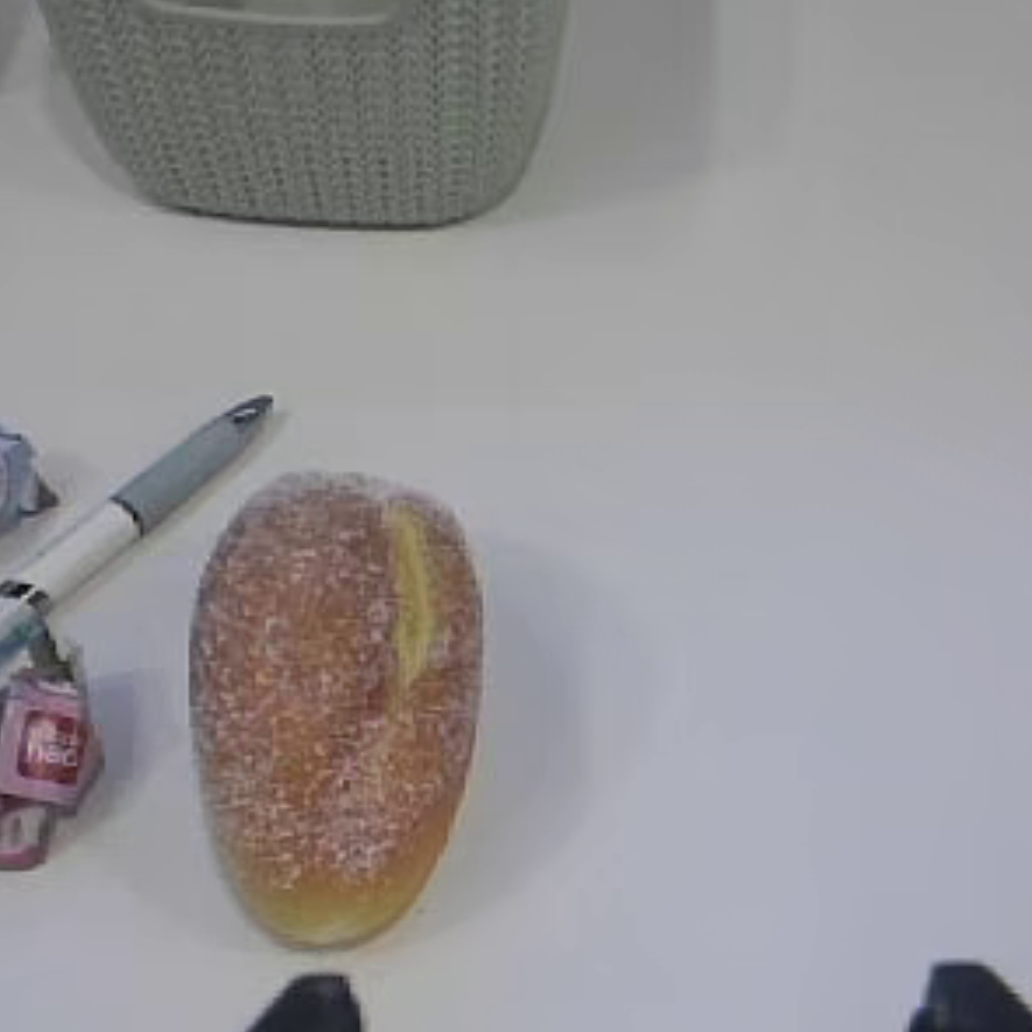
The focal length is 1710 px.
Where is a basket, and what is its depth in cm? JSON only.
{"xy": [281, 50], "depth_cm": 46.4}
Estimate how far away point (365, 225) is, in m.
0.527
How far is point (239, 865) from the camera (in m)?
0.350
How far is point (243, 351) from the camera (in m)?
0.489
